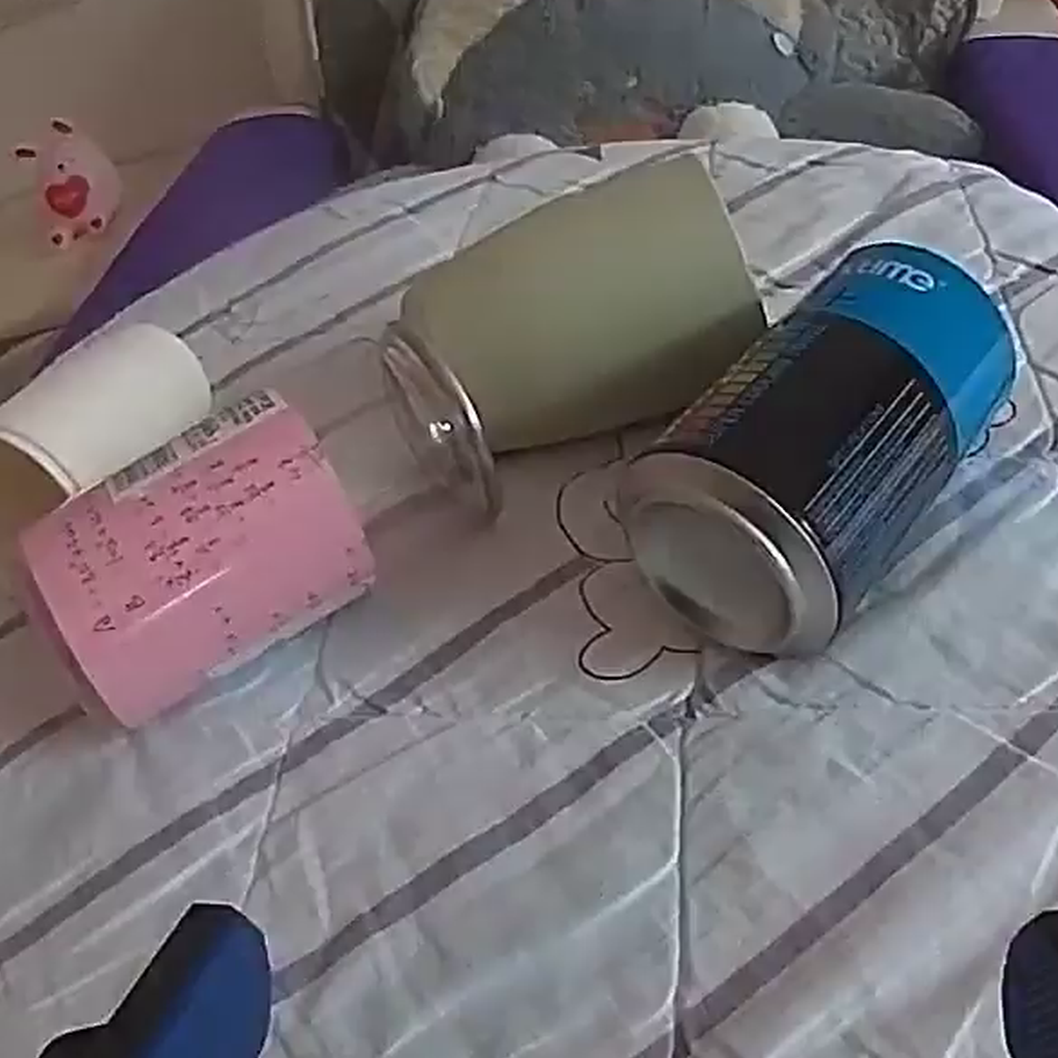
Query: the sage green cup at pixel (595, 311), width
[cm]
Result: Around 7.3 cm
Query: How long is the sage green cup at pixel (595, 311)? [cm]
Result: Around 10.6 cm
